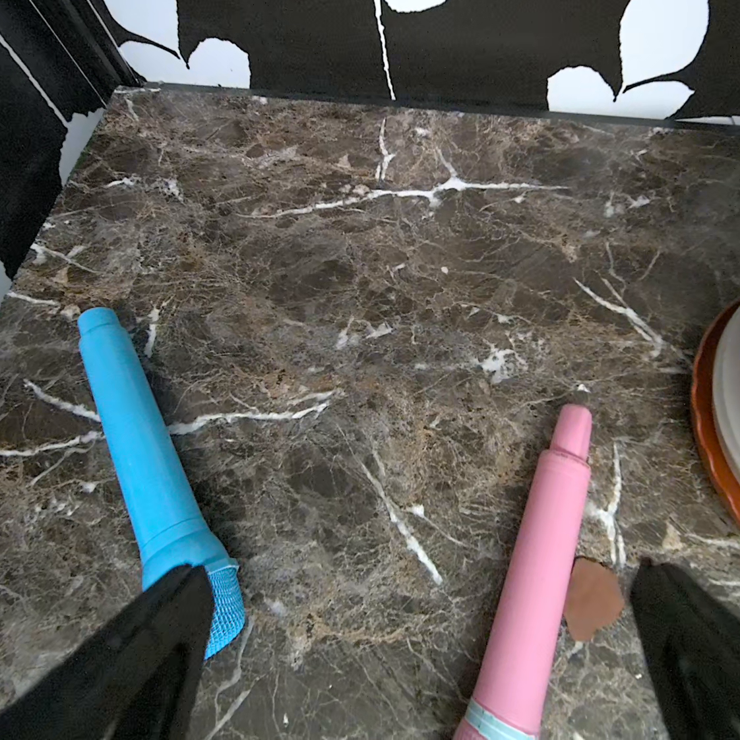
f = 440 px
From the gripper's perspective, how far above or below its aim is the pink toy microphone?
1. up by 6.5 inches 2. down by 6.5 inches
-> 2
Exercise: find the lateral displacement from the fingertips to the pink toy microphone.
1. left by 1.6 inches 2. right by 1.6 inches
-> 2
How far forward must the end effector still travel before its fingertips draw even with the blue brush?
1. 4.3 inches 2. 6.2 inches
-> 1
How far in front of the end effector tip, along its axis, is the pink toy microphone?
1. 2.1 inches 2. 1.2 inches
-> 1
